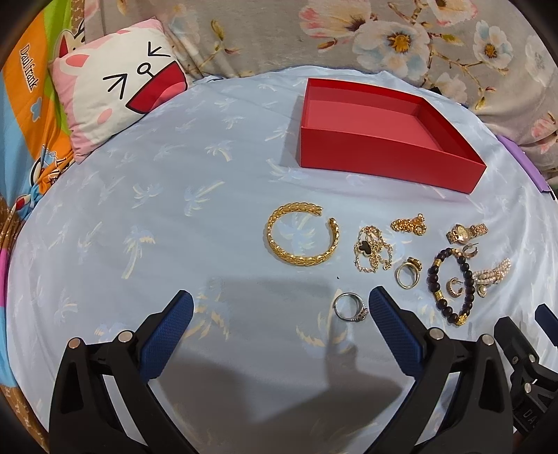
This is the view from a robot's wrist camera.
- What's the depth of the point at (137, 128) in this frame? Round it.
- 36 cm.
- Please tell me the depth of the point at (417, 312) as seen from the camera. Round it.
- 13 cm.
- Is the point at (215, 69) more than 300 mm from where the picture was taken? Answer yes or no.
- Yes.
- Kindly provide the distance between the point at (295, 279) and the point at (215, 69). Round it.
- 63 cm.
